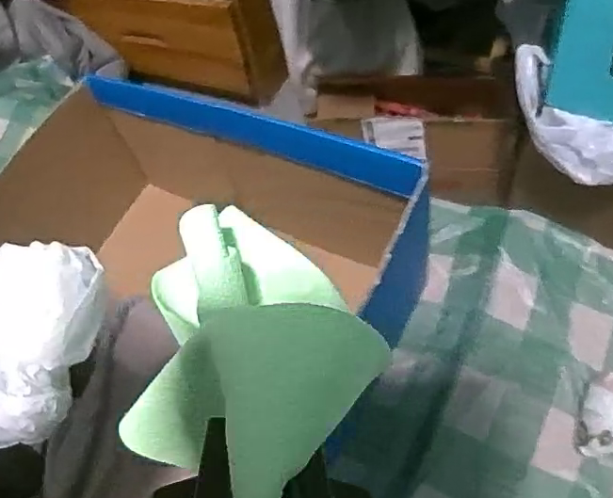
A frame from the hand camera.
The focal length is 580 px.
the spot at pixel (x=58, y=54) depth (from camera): 0.855 metres.
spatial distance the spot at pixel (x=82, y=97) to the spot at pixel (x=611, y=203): 0.515 metres.
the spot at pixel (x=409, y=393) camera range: 0.308 metres.
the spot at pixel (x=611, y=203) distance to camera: 0.558 metres.
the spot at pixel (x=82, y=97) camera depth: 0.340 metres.
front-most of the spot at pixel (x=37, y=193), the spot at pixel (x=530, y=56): The spot at pixel (x=37, y=193).
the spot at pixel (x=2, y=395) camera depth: 0.130 metres.
